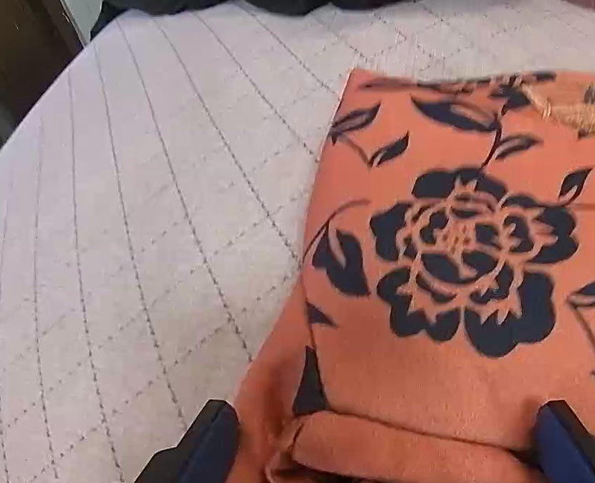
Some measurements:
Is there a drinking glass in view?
No, there is no drinking glass in view.

Calculate the distance from the pale quilted cushion at column 133, row 226 to the surface at column 510, row 423.
About 195 millimetres.

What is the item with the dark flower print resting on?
It is resting on a pale quilted surface.

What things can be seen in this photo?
There is a folded orange cloth with dark flowers, a pale quilted surface, some black material at the top edge, and two dark gripper fingertips.

